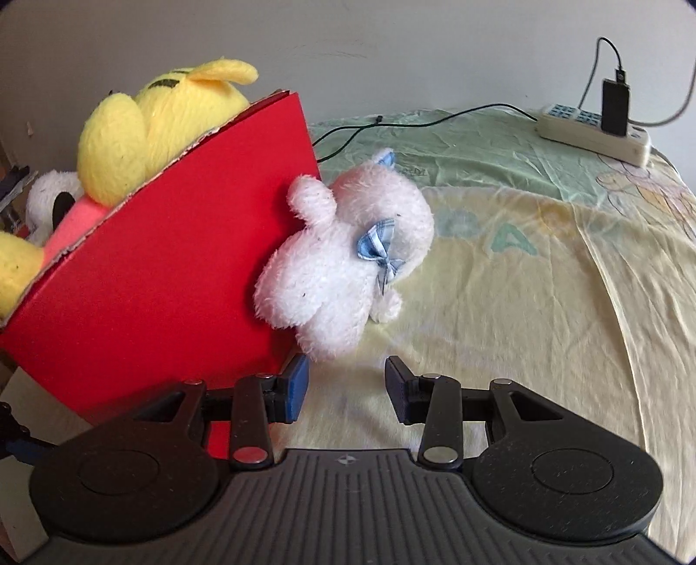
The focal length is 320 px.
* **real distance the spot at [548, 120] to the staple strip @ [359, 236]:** Not found
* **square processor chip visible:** No
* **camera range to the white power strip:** 28.0 cm
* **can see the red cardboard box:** Yes
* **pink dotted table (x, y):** Not in frame
